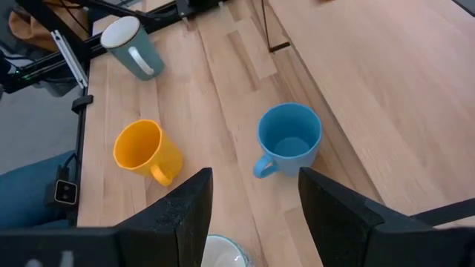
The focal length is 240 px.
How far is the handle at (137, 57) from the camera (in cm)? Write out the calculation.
Real span ~ 7.9 cm
Opposite edges: (129, 47), (151, 74)
Span in the image = sqrt((151 - 129)**2 + (74 - 47)**2) = 35 px
Depth = focal length * real span / span in the image = 240 * 7.9 / 35 = 54.2 cm
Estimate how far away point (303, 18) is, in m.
0.350
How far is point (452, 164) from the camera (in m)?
0.217
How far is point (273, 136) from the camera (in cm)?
39.6
